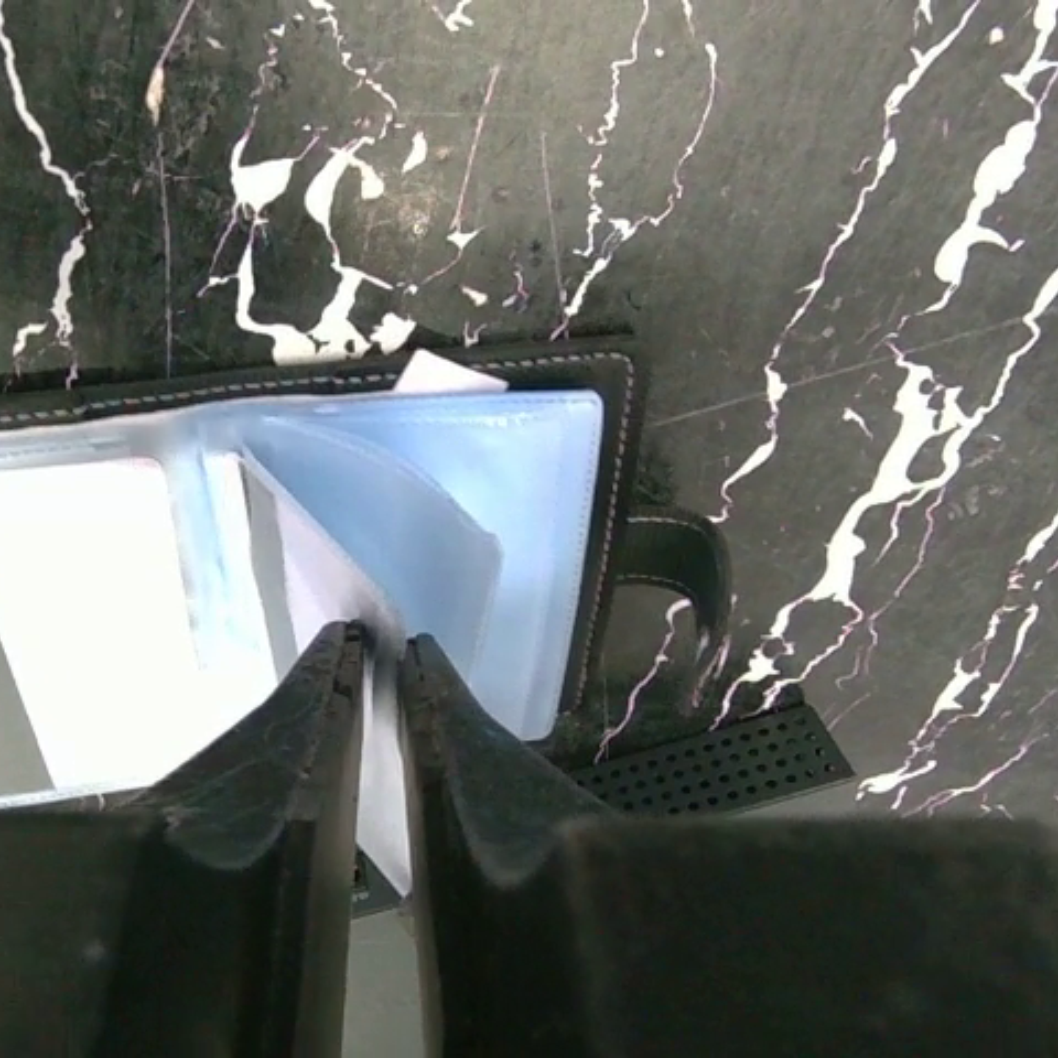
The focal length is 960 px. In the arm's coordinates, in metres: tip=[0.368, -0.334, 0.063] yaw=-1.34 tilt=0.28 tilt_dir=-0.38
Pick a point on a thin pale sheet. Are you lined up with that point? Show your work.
Thin pale sheet: at (325, 585)
Spot straight below the gripper: (363, 587)
Error right in the picture ≈ -0.006 m
Error up in the picture ≈ 0.002 m
Picture right, in the arm's axes = (cos(yaw), sin(yaw)) = (cos(-1.34), sin(-1.34)) = (0.229, -0.973)
Picture up, in the arm's axes = (-sin(yaw), cos(yaw)) = (0.973, 0.229)
Move = error right × picture right + error up × picture up = -0.006 × (0.229, -0.973) + 0.002 × (0.973, 0.229) = (0.001, 0.006) m
Target = tip + move = (0.368, -0.334) + (0.001, 0.006) = (0.369, -0.328) m
Length of the move = √(0.001² + 0.006²) = 0.006 m
Lined up (within 0.02 m)? 0.006 < 0.02, so yes
